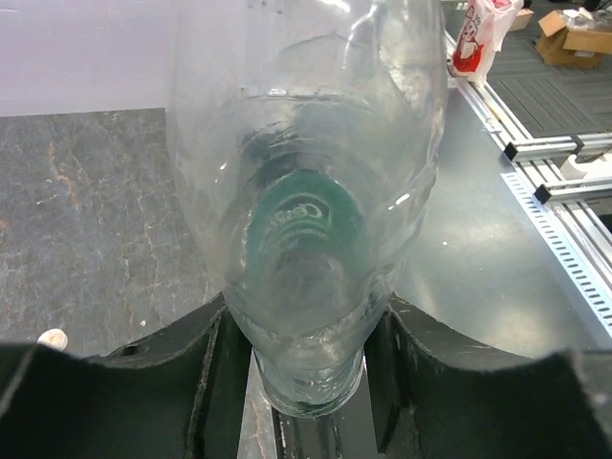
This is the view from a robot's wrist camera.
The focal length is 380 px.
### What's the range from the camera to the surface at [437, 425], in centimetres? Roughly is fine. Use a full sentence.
In this image, the depth of the surface at [437, 425] is roughly 6 centimetres.

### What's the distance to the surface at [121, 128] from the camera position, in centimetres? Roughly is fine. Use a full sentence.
Along the camera's viewing axis, the surface at [121, 128] is 70 centimetres out.

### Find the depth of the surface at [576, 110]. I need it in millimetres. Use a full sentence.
The distance from the camera to the surface at [576, 110] is 2220 millimetres.

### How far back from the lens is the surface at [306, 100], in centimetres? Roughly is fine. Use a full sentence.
The surface at [306, 100] is at a depth of 7 centimetres.

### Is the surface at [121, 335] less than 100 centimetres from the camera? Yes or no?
yes

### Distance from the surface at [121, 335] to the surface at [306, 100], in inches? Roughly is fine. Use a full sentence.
The actual distance between the surface at [306, 100] and the surface at [121, 335] is close to 19 inches.

